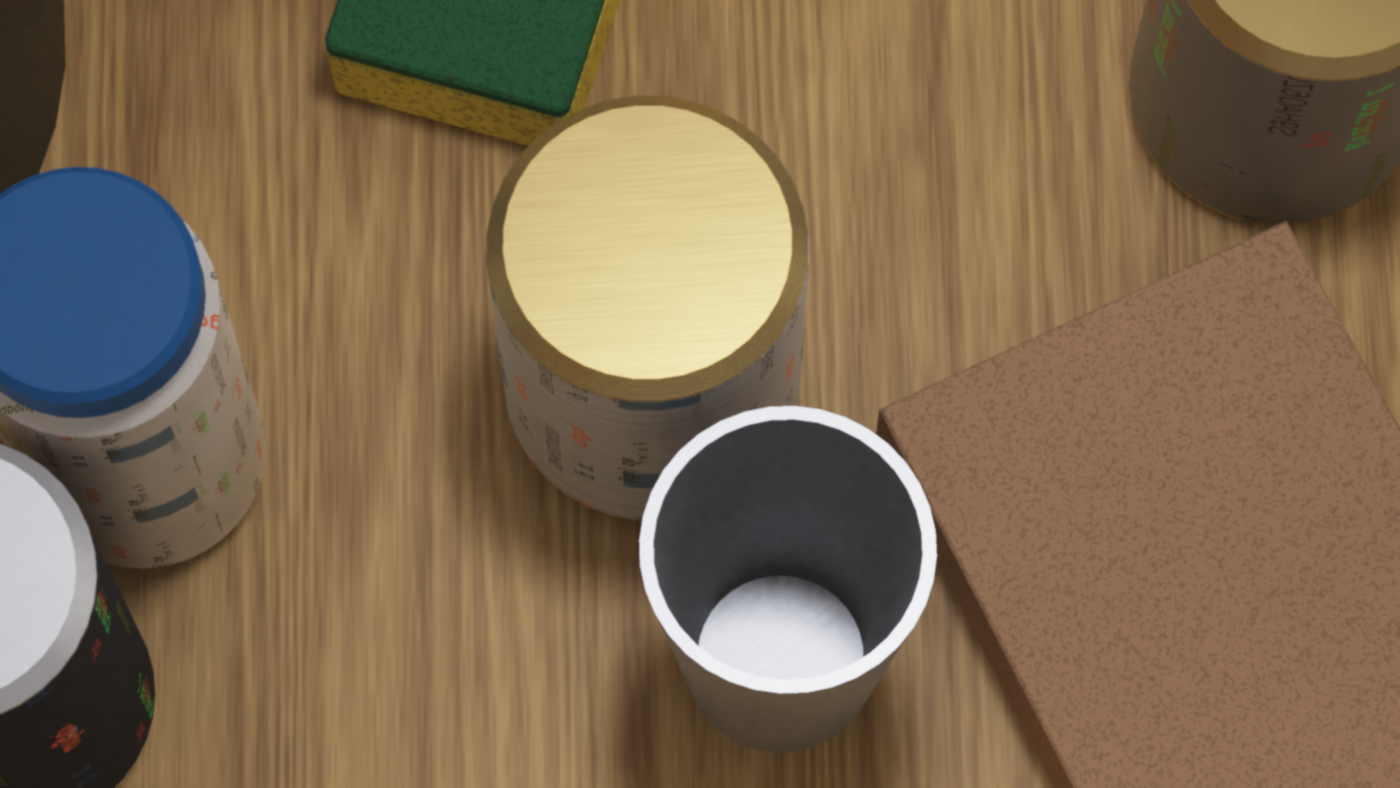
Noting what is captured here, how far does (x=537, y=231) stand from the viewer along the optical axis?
1043 millimetres

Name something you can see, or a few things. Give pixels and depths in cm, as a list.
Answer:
- cup (786, 570): 112.5 cm
- can (643, 290): 103.9 cm

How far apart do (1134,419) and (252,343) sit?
0.730 feet

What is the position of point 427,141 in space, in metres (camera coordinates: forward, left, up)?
(1.166, 0.070, 0.064)

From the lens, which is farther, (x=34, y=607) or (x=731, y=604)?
(x=731, y=604)

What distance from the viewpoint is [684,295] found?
3.406ft

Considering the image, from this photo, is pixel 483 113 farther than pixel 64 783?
Yes

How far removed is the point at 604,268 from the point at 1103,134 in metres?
0.182

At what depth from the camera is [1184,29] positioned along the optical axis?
1.078 metres

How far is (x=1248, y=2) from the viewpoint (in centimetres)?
105.9

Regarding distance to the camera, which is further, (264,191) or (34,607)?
(264,191)

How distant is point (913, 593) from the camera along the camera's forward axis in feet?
3.371

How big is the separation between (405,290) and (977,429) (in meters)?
0.152

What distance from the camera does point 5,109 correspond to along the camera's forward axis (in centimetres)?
110.7

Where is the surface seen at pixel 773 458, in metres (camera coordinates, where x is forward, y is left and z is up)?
(1.056, -0.017, -0.015)

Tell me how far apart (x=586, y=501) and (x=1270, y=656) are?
0.172 meters

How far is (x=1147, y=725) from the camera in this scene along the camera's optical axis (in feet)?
3.585

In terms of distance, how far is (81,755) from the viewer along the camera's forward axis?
106.7 centimetres
